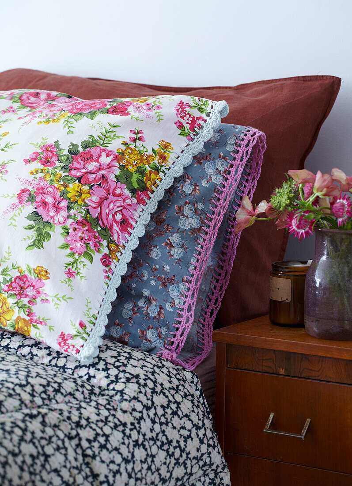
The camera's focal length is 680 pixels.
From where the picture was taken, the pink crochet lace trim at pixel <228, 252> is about 106.4cm away.
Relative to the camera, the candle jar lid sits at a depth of 101.2cm.
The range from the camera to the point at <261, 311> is 112.8cm.
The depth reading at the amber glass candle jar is 100.0cm.
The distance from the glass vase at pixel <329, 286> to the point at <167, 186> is 26.9cm.
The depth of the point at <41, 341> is 91.1cm.
